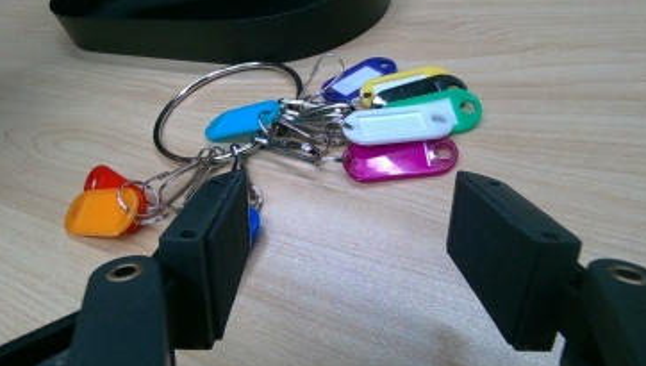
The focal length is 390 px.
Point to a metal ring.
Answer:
(316, 133)

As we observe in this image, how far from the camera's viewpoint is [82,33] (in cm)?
29.2

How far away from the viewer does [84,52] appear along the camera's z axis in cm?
30.9

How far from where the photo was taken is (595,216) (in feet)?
0.444

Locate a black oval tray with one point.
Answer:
(227,16)

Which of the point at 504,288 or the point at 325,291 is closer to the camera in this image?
the point at 504,288

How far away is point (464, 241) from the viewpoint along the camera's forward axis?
0.309 feet

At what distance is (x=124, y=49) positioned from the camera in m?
0.287

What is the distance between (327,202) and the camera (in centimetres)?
16.0

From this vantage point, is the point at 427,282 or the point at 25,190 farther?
the point at 25,190

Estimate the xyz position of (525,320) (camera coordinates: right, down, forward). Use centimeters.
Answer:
(3.9, 2.6, 7.4)

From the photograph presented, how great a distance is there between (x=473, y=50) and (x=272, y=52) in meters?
0.117

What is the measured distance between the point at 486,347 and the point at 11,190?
0.778ft

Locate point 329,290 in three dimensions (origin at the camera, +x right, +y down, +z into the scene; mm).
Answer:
(2, 37, 134)

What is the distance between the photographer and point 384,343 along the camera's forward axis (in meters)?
0.119

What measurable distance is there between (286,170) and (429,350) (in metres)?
0.096

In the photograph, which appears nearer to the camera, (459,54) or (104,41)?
(459,54)

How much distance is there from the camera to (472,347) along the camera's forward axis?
0.114 meters

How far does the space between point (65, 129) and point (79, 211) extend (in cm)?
9.4
